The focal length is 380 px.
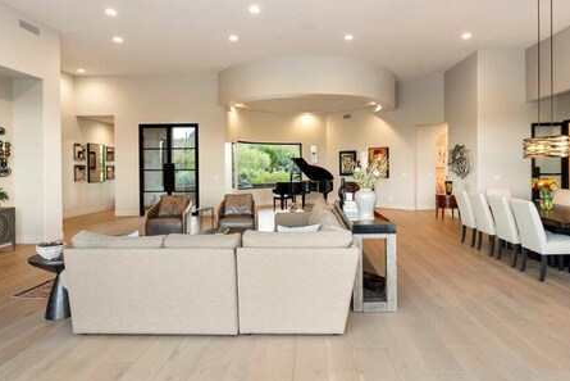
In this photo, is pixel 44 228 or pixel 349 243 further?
pixel 44 228

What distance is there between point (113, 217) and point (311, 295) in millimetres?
8894

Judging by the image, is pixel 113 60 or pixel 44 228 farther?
pixel 113 60

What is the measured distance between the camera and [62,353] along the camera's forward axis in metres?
3.05

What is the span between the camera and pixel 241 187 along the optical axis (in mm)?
12209

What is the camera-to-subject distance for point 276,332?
125 inches

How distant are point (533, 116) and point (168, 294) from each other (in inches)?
331

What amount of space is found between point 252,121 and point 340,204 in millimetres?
7762

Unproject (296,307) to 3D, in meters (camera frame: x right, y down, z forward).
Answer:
(0.10, 0.94, 3.12)

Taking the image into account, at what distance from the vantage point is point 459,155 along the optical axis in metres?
8.92

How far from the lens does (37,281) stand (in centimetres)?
496

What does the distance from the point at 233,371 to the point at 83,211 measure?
9962 millimetres

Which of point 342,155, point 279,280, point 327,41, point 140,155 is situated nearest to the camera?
point 279,280

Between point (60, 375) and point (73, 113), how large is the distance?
9408 mm

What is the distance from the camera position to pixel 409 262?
220 inches

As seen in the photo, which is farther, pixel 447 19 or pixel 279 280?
pixel 447 19

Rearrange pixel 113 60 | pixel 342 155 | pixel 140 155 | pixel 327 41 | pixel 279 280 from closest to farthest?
pixel 279 280 < pixel 327 41 < pixel 113 60 < pixel 140 155 < pixel 342 155

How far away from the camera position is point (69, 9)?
240 inches

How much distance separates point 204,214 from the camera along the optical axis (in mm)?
10718

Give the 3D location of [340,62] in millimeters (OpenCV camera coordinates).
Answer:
(1291, -2981, 8576)

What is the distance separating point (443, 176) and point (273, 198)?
6303mm

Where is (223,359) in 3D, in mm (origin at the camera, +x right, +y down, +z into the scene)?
(-440, 1226, 2859)

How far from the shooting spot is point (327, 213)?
4.14 metres
